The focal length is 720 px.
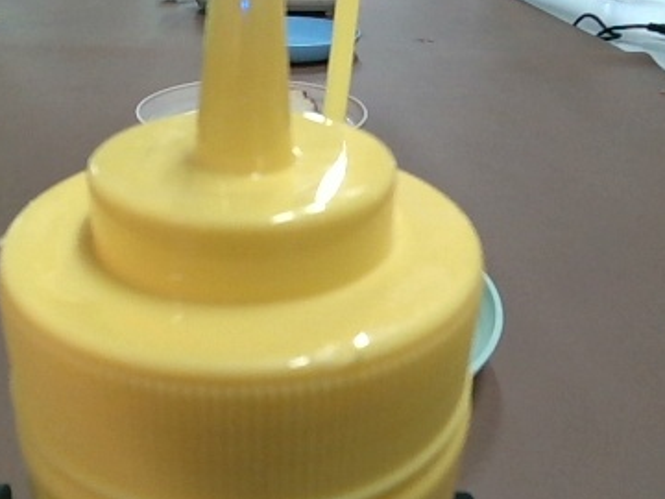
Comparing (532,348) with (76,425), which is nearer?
(76,425)

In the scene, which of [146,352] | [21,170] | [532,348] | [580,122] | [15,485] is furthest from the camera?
[580,122]

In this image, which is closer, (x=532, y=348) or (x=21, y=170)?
(x=532, y=348)

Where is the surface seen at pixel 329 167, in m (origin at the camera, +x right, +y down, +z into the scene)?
(0.000, -0.010, 0.086)

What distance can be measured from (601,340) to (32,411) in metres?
0.341

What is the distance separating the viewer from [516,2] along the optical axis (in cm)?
140.0

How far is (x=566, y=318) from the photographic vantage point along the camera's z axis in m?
0.390

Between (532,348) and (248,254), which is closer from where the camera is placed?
(248,254)

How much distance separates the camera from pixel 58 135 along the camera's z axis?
1.996 ft

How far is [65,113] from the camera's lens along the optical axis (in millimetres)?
663

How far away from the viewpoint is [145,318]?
0.238 feet

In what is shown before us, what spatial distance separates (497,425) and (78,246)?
26.1cm

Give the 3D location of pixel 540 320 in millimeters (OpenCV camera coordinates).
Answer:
(109, 38, 386)

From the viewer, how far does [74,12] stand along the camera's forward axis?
3.801ft

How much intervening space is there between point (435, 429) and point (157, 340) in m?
0.037

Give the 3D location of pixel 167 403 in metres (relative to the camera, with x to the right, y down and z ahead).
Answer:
(-0.016, 0.015, 0.070)

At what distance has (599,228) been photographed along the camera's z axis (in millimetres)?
494

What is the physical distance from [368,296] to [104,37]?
99.3cm

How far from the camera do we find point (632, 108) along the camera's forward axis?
2.517 feet

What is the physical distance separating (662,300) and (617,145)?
0.276 m

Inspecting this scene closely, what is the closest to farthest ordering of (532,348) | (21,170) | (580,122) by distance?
(532,348)
(21,170)
(580,122)

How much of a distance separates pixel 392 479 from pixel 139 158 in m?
0.048

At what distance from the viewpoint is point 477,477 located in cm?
28.2
